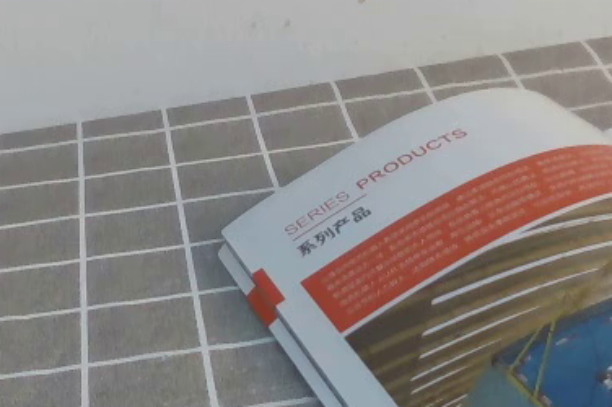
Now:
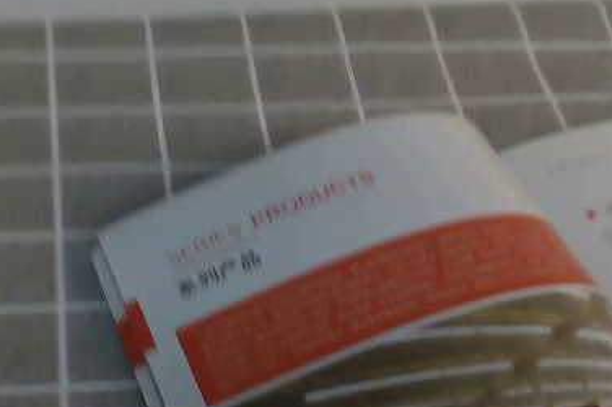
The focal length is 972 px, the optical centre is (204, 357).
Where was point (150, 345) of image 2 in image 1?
[279, 300]
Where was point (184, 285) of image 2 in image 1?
[303, 247]
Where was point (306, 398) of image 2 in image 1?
[432, 302]
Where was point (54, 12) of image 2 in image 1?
[167, 104]
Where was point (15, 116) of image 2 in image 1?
[139, 173]
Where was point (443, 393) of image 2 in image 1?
[567, 271]
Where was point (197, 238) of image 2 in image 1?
[312, 211]
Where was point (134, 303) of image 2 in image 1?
[259, 271]
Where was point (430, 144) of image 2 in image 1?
[516, 105]
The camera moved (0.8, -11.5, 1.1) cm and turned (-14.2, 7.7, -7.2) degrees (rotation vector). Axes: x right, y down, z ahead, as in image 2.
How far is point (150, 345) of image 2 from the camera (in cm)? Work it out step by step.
In image 1: (279, 300)
Lens distortion: small
Corrected for the turn = (279, 300) rotated by (14.2, -7.7, 7.2) degrees = (171, 52)
Shift in y = 52 - 345 = -293 px
Pixels from centre = 52 - 357 = -305 px
Depth = (focal length × move down - pixels from centre × move ahead) / shift = (972 × (-11.5) - (-305) × 1.1) / (-293) = (-11178 - (-335.5)) / (-293) = -10842.5 / (-293) = 37.0 cm
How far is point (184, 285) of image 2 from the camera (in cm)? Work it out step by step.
In image 1: (303, 247)
Lens distortion: small
Corrected for the turn = (303, 247) rotated by (14.2, -7.7, 7.2) degrees = (203, -2)
Shift in y = -2 - 285 = -287 px
Pixels from centre = -2 - 357 = -359 px
Depth = (focal length × move down - pixels from centre × move ahead) / shift = (972 × (-11.5) - (-359) × 1.1) / (-287) = (-11178 - (-394.9)) / (-287) = -10783.1 / (-287) = 37.6 cm
